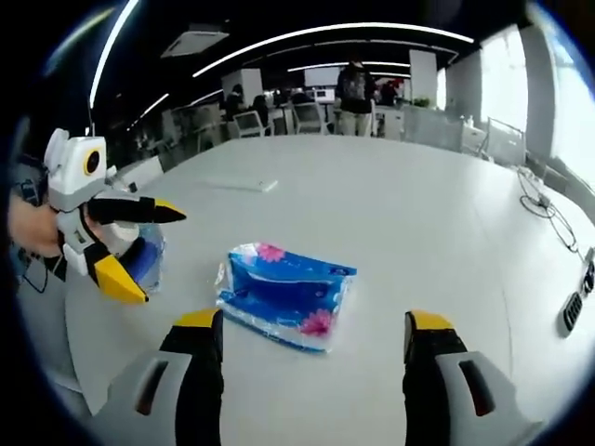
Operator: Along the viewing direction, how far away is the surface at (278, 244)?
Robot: That's 27.6 centimeters.
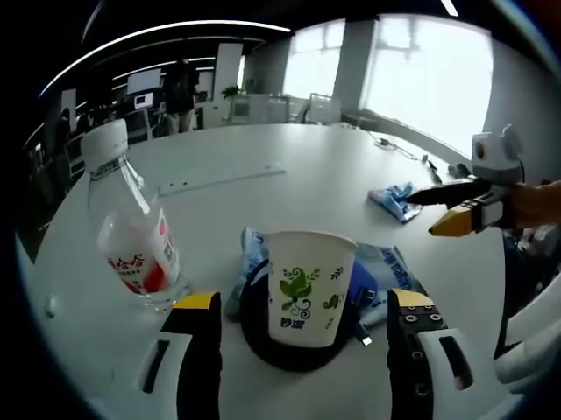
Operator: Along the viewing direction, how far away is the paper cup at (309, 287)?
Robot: That's 11.6 centimeters.
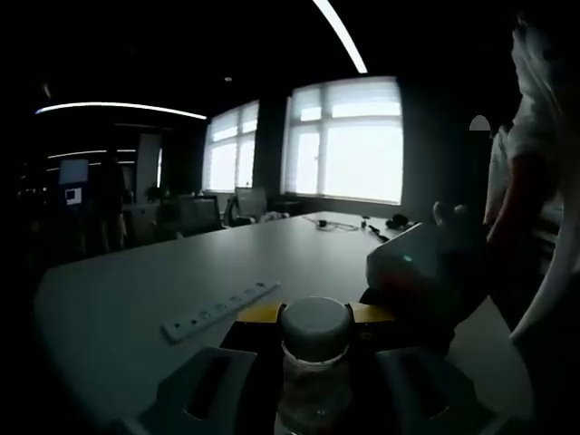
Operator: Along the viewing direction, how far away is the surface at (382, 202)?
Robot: That's 223.2 centimeters.
